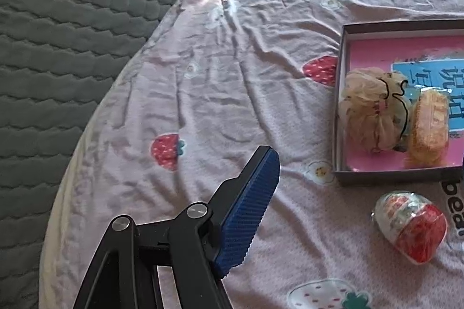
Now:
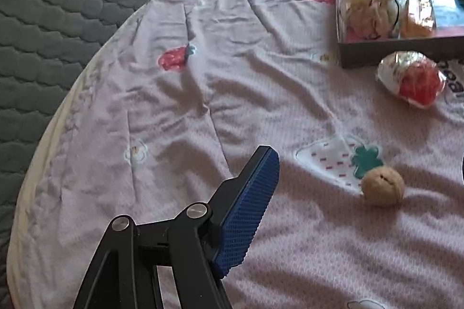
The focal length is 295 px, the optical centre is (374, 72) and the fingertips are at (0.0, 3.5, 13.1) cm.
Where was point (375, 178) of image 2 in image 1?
out of view
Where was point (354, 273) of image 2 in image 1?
out of view
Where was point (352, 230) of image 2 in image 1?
out of view
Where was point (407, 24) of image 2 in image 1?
[415, 141]
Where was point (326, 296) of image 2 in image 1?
out of view
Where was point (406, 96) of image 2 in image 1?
[402, 250]
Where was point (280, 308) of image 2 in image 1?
out of view
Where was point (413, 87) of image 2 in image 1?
[410, 245]
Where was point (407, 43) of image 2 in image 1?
[412, 173]
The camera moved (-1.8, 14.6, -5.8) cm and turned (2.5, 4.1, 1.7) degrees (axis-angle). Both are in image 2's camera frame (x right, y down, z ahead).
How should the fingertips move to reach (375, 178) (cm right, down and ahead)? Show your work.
Match in image 1: out of view, so can't triangulate
Estimated depth ≈ 21.8 cm
Right of the camera ≈ 0.1 cm
Down from the camera ≈ 8.2 cm
Offset = (right, down, depth) − fingertips = (0.1, 8.2, 21.8) − (0.0, 3.5, 13.1) = (0.1, 4.7, 8.7) cm
Would the fingertips close on that exact spot? no
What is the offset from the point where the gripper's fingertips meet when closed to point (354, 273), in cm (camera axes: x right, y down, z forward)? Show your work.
Match in image 1: out of view, so can't triangulate
Estimated depth ≈ 17.7 cm
Right of the camera ≈ -1.4 cm
Down from the camera ≈ 14.5 cm
Offset = (right, down, depth) − fingertips = (-1.4, 14.5, 17.7) − (0.0, 3.5, 13.1) = (-1.4, 11.0, 4.6) cm
Would the fingertips close on that exact spot? no
